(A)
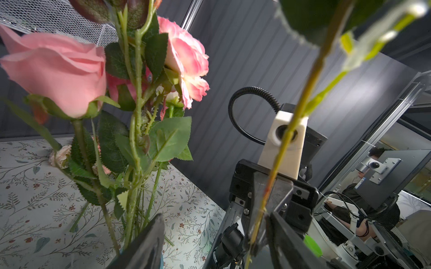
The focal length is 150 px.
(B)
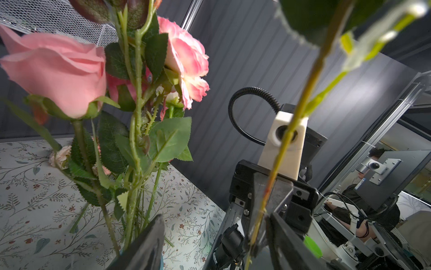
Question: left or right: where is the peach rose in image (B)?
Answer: Left.

